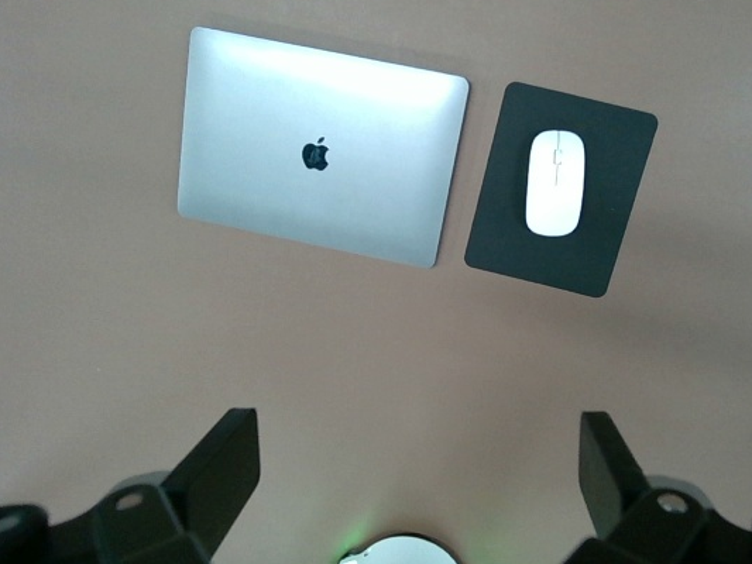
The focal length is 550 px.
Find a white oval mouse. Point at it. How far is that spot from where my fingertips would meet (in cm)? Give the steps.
Where the fingertips would meet: at (418, 439), depth ≈ 16.4 cm
White oval mouse: at (555, 182), depth ≈ 56.6 cm
Forward = object depth − fingertip depth = 56.6 − 16.4 = 40.2 cm
Right of the fingertips ≈ 11.6 cm
Down from the fingertips ≈ -11.4 cm
Total distance = √(forward² + right² + down²) = √(40.2² + 11.6² + (-11.4)²) = 43.4 cm
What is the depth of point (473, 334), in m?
0.640
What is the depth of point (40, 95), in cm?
61.5
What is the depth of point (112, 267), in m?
0.653
